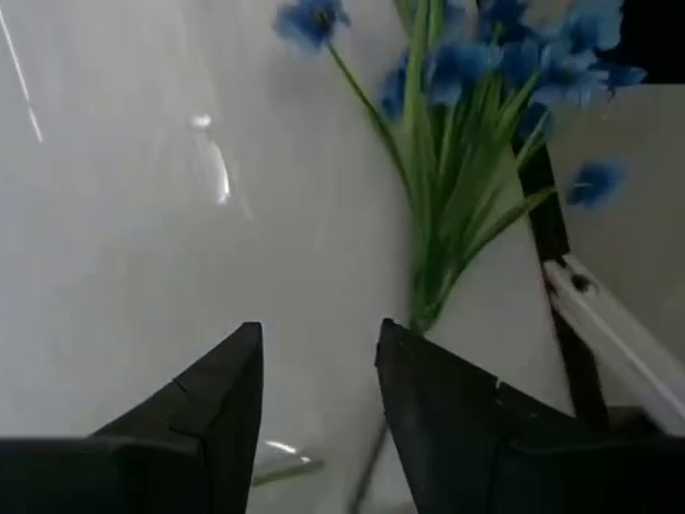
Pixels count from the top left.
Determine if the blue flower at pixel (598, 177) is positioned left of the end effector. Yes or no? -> No
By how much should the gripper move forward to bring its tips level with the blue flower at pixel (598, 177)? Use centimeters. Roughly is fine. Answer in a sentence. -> Moving straight along its axis, the tool tip reaches the level of the blue flower at pixel (598, 177) after 18 cm.
